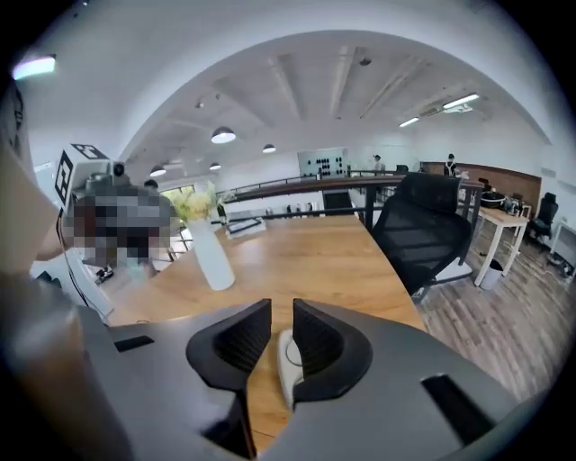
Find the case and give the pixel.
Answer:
[286,365]

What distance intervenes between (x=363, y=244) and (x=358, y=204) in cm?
519.9

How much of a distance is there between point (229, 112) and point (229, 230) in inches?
184.52

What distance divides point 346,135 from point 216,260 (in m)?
7.11

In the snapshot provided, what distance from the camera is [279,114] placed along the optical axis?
4.25 metres

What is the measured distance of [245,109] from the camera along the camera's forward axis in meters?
3.37

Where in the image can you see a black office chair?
(432, 226)

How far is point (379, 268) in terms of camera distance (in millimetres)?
389

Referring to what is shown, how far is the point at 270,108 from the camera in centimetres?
370.1

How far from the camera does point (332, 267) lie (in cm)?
44.1

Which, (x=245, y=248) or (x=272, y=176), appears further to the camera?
(x=272, y=176)

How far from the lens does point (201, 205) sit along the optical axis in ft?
1.04

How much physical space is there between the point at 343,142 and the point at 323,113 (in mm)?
1598

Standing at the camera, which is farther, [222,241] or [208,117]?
[208,117]

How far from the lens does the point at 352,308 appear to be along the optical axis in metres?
0.29

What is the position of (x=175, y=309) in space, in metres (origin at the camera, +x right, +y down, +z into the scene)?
(-0.355, 0.248, 0.331)

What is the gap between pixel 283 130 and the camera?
5.26 meters

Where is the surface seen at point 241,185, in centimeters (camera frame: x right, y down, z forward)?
(-236.3, -251.1, 691.9)

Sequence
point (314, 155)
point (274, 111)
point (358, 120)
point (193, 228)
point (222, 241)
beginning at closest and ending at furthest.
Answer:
point (193, 228), point (222, 241), point (274, 111), point (358, 120), point (314, 155)
